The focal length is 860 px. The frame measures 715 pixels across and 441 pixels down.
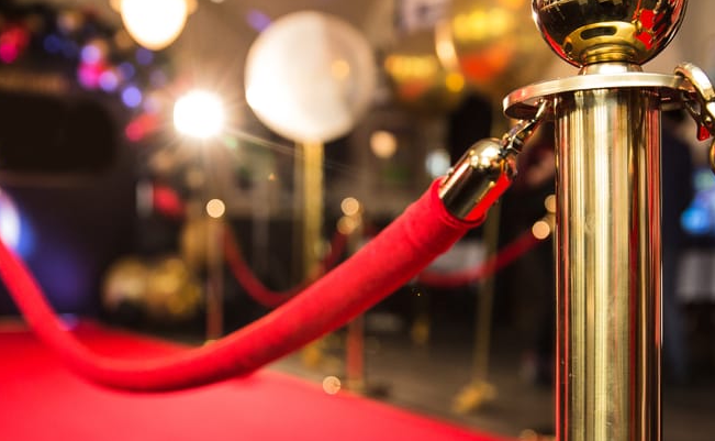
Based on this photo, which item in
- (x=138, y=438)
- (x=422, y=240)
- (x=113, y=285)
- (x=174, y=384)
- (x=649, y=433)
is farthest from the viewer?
(x=113, y=285)

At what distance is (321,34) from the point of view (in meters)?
5.01

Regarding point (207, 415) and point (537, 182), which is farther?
point (537, 182)

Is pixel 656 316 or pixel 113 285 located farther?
pixel 113 285

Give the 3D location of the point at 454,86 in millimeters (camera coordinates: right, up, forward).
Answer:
(594, 813, 5277)

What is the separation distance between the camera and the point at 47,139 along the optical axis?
29.6 feet

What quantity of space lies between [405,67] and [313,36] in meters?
0.73

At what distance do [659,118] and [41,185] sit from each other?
9.00m

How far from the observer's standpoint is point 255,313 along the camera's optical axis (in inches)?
342

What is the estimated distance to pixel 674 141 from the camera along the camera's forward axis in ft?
16.2

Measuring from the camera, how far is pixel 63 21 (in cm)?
890

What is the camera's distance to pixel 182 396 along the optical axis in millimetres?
4317

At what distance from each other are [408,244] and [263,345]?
1.01 feet

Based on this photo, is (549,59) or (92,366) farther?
(549,59)

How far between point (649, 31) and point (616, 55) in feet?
0.11

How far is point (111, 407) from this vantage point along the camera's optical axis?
408 centimetres

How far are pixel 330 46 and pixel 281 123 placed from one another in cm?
52

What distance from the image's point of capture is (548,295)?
15.5 feet

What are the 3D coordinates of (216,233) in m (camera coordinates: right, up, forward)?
(-0.93, -0.09, 5.75)

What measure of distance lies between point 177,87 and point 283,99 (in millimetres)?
4720

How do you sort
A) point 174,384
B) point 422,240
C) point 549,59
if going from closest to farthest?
1. point 422,240
2. point 174,384
3. point 549,59

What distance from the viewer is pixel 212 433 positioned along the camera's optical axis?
11.5 feet

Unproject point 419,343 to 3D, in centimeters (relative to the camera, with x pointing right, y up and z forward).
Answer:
(52, -103, 712)
